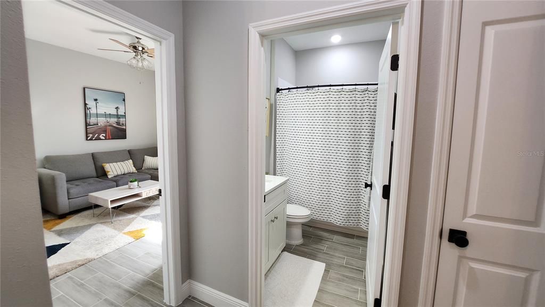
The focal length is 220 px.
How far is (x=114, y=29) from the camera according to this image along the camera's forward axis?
2.90 meters

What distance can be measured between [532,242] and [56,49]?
19.1ft

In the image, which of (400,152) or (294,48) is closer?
(400,152)

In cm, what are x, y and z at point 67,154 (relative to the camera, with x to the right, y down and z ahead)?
(-359, 2, 383)

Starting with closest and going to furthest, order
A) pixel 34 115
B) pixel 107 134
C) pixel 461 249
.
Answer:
1. pixel 461 249
2. pixel 34 115
3. pixel 107 134

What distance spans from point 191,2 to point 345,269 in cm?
267

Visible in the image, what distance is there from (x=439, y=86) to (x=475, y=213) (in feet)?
2.02

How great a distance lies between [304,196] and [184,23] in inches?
94.7

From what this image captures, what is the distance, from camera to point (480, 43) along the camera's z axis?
0.95m

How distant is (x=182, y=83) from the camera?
1.65 meters

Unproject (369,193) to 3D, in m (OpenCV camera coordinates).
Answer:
(0.92, 0.38, 2.07)

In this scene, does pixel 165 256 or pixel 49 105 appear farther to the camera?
pixel 49 105

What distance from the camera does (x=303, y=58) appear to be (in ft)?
11.8

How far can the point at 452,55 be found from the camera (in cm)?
99

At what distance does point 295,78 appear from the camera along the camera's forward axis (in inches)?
146

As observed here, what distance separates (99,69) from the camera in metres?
4.23

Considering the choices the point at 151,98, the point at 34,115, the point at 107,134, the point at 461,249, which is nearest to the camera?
the point at 461,249

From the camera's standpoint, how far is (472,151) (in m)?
1.00

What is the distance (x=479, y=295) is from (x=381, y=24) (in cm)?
279

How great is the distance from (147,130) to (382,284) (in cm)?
557

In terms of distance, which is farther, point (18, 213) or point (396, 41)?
point (396, 41)

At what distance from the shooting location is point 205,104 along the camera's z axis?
1.60 metres

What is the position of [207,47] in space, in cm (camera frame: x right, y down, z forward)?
(-45, -75, 154)
